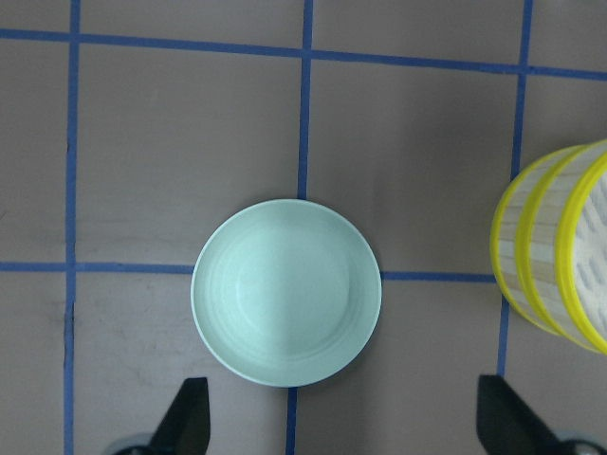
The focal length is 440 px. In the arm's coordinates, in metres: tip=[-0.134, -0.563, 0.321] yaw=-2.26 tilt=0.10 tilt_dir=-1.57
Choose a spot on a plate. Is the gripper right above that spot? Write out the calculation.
Plate: at (287, 282)
Where the gripper would land: (294, 269)
Error right in the image ≈ -0.008 m
Error up in the image ≈ -0.014 m
Image right, in the arm's axes = (cos(yaw), sin(yaw)) = (cos(-2.26), sin(-2.26)) = (-0.636, -0.772)
Image up, in the arm's axes = (-sin(yaw), cos(yaw)) = (0.772, -0.636)
Move = error right · image right + error up · image up = -0.008 · (-0.636, -0.772) + (-0.014) · (0.772, -0.636) = (-0.006, 0.015) m
New position = tip + move = (-0.134, -0.563) + (-0.006, 0.015) = (-0.140, -0.548) m
Distance to move = √((-0.006)² + 0.015²) = 0.016 m
Lined up (within 0.02 m)? 0.016 < 0.02, so yes
